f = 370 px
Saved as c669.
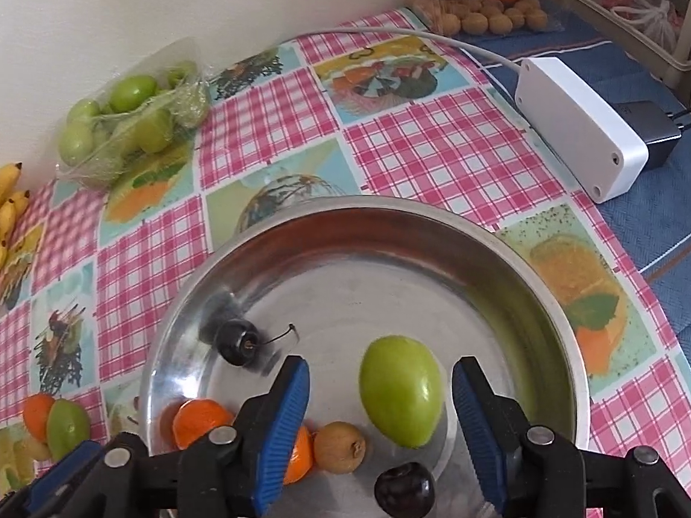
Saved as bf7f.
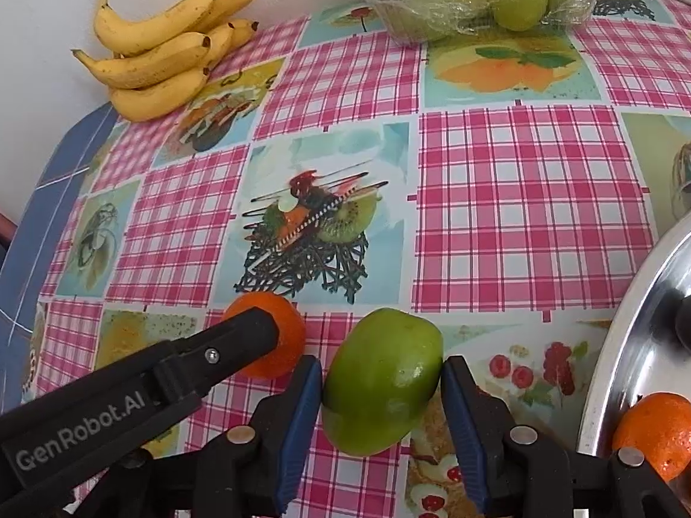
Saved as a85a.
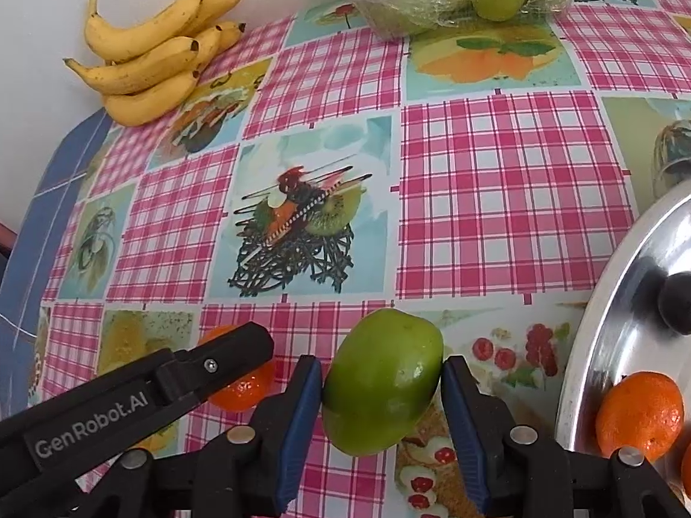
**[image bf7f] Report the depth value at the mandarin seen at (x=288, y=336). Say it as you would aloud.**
fifteen centimetres

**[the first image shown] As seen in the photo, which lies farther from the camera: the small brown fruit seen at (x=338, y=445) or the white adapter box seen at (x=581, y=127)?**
the white adapter box

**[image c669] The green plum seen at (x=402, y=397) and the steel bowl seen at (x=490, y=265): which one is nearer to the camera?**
the green plum

